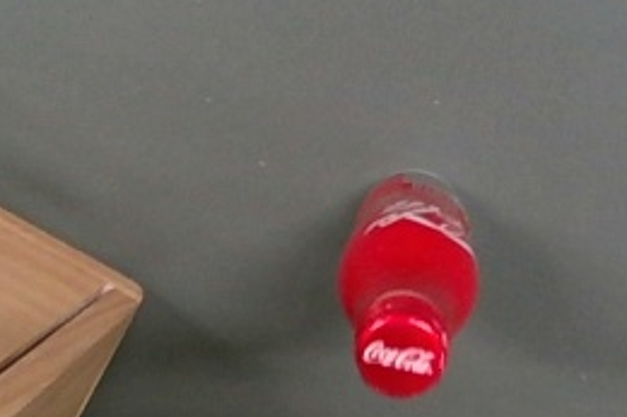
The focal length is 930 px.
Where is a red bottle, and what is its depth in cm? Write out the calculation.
Pixel: (411, 266)
Endpoints: (338, 285), (476, 285)
Apparent size = 476 − 338 = 138 px
Physical size ≈ 4.9 cm
Distance from the camera = focal length × physical size / apparent size = 930 × 4.9 / 138 = 33.0 cm
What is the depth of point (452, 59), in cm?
43.2
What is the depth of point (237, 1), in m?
0.425
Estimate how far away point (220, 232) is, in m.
0.450
